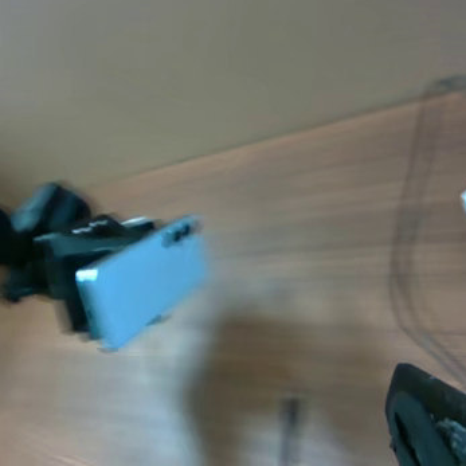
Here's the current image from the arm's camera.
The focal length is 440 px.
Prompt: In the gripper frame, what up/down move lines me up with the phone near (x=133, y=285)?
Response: 118 millimeters down.

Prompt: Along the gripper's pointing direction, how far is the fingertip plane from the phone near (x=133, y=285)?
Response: 223 millimeters.

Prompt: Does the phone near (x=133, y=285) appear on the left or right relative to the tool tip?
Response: Left.

